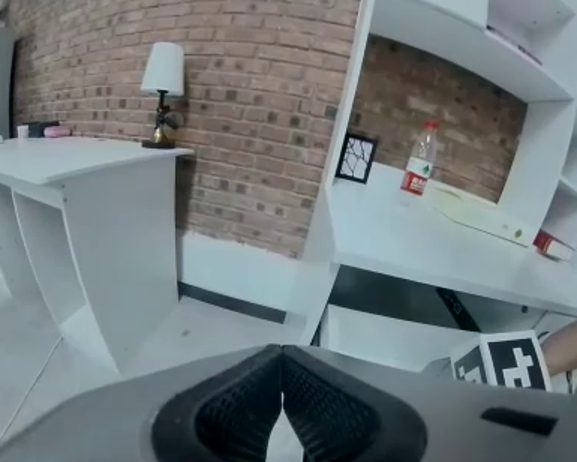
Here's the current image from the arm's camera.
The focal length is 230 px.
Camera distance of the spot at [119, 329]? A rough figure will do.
618 millimetres

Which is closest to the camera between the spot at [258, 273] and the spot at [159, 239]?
the spot at [159, 239]

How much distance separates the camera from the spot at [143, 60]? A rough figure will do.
733 millimetres

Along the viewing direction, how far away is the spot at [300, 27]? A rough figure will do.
655 millimetres

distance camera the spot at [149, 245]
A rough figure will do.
735 millimetres

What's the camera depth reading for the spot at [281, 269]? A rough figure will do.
1019 millimetres

